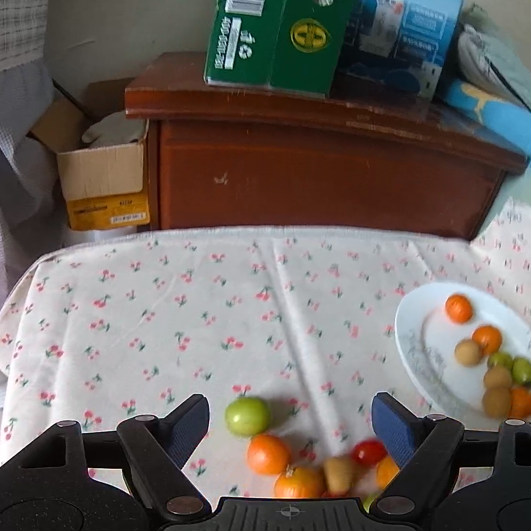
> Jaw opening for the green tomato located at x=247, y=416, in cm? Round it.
~3 centimeters.
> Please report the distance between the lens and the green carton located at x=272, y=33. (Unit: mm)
~236 millimeters.
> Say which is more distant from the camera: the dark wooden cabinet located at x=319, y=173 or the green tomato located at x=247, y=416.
The dark wooden cabinet.
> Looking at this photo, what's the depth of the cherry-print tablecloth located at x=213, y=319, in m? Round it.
~0.31 meters.
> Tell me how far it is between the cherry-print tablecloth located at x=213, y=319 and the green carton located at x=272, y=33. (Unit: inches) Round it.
~10 inches.
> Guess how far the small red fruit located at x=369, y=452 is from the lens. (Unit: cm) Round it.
~23 centimeters.
